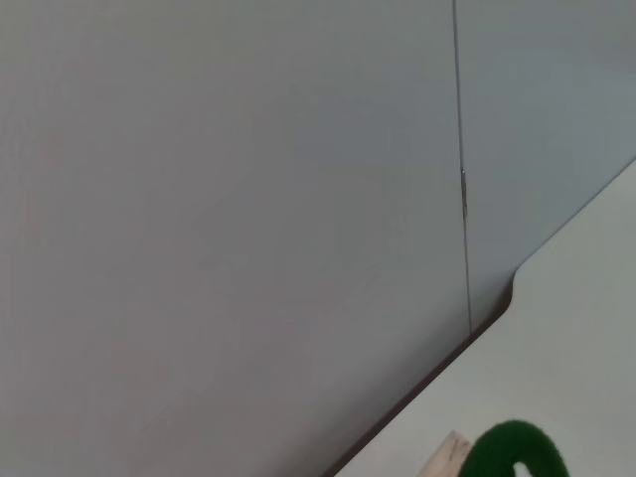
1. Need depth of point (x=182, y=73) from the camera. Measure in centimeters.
About 26.4 cm
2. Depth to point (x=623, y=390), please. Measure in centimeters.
About 47.1 cm
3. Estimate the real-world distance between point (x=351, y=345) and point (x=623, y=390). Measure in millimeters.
About 215 mm
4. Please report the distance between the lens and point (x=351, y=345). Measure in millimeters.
About 451 mm
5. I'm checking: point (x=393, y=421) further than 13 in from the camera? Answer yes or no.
Yes
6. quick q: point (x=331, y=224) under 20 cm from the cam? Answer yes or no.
No
